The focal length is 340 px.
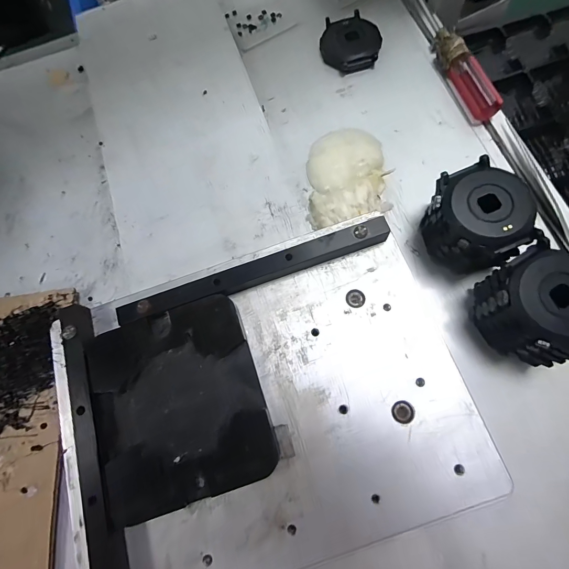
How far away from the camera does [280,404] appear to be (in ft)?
0.558

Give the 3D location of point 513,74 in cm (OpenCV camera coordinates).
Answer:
(26.8, -24.6, 40.0)

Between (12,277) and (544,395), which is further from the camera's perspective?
(12,277)

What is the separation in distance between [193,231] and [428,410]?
0.561 ft

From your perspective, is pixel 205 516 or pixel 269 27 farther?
pixel 269 27

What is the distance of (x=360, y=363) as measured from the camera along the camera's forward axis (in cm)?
17.3

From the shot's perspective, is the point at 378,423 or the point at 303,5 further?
the point at 303,5

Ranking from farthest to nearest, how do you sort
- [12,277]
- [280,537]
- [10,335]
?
[12,277]
[10,335]
[280,537]

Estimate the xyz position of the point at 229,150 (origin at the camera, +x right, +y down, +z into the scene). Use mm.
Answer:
(-38, -94, 239)

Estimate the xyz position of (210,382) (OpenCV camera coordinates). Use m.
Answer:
(-0.037, 0.049, 0.173)

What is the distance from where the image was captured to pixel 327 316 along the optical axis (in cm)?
18.2

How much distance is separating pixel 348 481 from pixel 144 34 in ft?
1.147

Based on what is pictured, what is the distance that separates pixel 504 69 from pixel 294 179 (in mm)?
355

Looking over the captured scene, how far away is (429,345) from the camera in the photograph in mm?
173

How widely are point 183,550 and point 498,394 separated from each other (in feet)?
0.606

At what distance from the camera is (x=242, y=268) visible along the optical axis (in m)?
0.185

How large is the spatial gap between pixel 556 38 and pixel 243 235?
0.480 metres

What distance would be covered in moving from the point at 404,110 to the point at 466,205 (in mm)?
115

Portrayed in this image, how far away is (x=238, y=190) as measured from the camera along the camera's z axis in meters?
0.230

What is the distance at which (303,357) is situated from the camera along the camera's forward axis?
0.176 metres

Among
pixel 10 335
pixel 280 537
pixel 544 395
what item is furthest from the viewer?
pixel 10 335

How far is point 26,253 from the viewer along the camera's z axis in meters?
0.254

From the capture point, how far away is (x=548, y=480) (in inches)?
7.10
